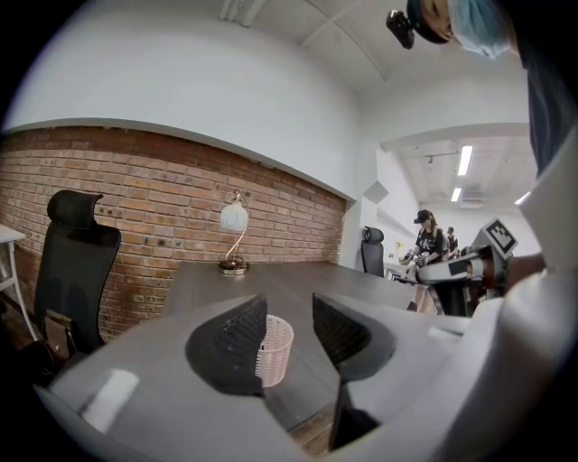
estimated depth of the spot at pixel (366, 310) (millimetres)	69
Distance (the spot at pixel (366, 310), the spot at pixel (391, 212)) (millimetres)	2498
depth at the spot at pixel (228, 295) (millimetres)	395
